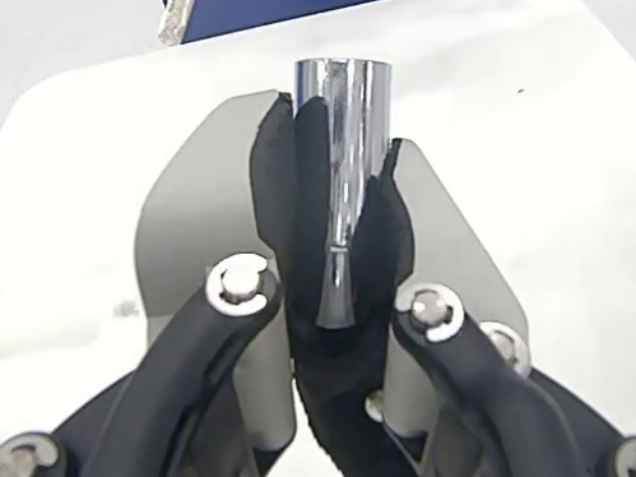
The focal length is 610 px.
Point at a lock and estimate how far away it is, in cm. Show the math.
Location: (342, 125)
Edges: (342, 59), (342, 328)
Size in the image = 328 − 59 = 269 px
True size ≈ 5.1 cm
Distance = focal length × true size / size in the image = 610 × 5.1 / 269 = 11.6 cm
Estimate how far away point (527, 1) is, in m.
0.617
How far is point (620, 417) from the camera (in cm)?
30.5
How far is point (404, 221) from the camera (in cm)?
10.5
